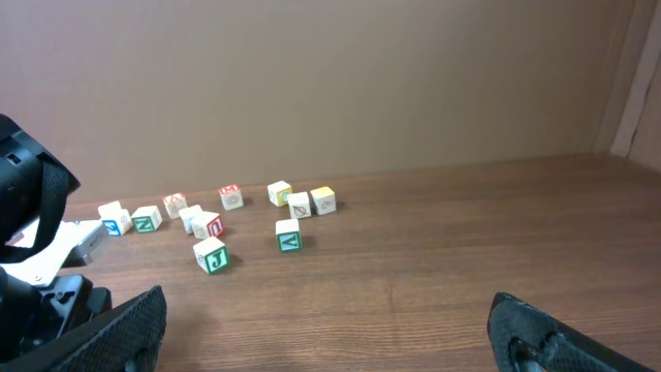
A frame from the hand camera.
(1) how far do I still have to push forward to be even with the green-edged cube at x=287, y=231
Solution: 29.5 centimetres.
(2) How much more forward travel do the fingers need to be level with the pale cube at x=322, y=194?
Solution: 39.0 centimetres.
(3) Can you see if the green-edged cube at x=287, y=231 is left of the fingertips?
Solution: Yep.
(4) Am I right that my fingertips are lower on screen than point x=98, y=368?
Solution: Nope.
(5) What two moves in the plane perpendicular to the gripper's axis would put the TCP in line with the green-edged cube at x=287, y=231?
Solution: Left 5.3 centimetres, down 16.2 centimetres.
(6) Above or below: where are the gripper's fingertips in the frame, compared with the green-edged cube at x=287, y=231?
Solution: Below.
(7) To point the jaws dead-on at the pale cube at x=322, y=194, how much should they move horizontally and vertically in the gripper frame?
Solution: Left 1.0 centimetres, down 15.6 centimetres.
